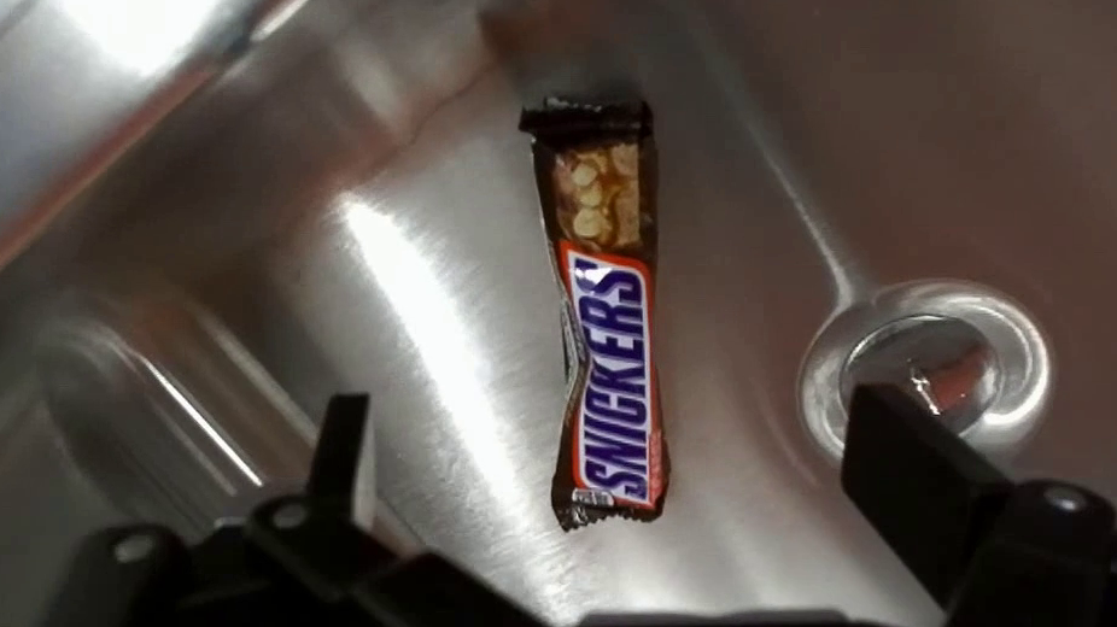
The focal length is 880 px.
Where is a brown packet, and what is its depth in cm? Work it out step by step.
Position in the image: (615, 357)
Endpoints: (584, 101), (620, 517)
Span in pixels = √((620 - 584)² + (517 - 101)²) = 418 px
True span ≈ 12.2 cm
Depth = focal length × true span / span in pixels = 880 × 12.2 / 418 = 25.7 cm
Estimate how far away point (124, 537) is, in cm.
10.8
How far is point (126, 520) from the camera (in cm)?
26.0
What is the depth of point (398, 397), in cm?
28.5
